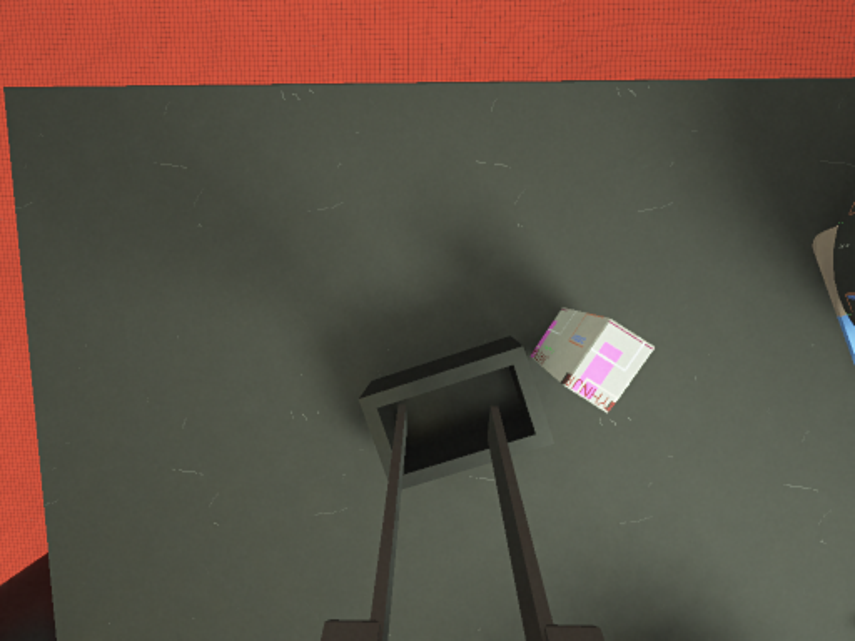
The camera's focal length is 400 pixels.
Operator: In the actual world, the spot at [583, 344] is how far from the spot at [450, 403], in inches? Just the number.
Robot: 3.8
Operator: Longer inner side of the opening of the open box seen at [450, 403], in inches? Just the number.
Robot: 3.1
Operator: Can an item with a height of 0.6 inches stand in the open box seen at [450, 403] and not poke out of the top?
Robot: Yes
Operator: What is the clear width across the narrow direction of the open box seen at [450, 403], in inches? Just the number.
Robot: 1.6
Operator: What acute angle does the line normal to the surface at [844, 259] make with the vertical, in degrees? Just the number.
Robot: 79
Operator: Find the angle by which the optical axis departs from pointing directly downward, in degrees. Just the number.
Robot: 6
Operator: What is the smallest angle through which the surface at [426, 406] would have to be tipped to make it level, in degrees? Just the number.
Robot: 0
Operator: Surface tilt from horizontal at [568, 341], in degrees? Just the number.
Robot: 90
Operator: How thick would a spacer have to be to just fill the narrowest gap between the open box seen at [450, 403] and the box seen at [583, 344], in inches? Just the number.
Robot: 0.3
